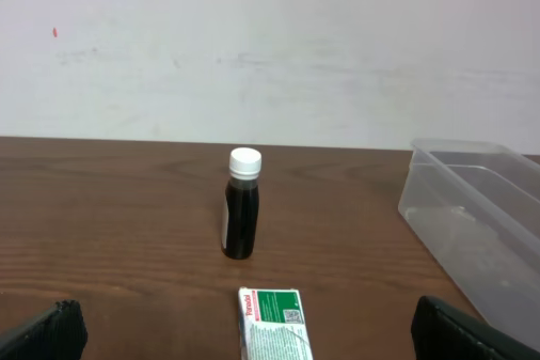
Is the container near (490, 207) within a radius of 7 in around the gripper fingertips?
no
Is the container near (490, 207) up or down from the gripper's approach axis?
down
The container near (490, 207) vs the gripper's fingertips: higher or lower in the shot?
higher
